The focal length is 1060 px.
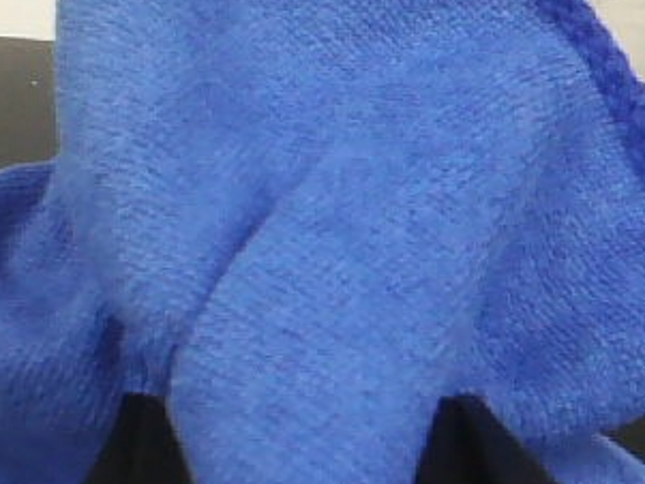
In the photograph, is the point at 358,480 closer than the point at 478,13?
Yes

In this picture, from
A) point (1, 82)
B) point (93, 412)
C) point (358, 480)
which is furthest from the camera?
point (1, 82)

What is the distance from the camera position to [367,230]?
0.108 m

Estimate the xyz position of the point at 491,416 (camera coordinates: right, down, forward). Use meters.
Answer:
(0.017, 0.018, 0.110)

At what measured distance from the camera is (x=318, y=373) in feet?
0.349

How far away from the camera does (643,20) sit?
105.8 centimetres

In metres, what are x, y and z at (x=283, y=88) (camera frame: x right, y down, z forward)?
(-0.005, -0.018, 0.122)

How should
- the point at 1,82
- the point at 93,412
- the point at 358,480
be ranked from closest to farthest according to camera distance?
the point at 358,480, the point at 93,412, the point at 1,82

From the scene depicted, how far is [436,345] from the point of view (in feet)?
0.371

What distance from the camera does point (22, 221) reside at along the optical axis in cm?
13.6

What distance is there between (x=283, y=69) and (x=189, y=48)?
1.1cm

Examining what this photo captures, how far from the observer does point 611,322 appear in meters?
0.125

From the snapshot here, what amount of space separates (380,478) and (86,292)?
0.042 m

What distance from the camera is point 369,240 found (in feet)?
0.353

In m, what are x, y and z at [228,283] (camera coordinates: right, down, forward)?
(-0.010, 0.004, 0.113)

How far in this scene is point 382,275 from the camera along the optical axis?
4.35 inches

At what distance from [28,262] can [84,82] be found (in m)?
0.025

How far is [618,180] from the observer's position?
126mm

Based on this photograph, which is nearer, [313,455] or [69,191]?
[313,455]

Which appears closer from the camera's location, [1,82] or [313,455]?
[313,455]

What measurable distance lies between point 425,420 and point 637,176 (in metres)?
0.042

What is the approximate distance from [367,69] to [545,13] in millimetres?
22

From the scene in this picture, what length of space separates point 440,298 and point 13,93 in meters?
0.829
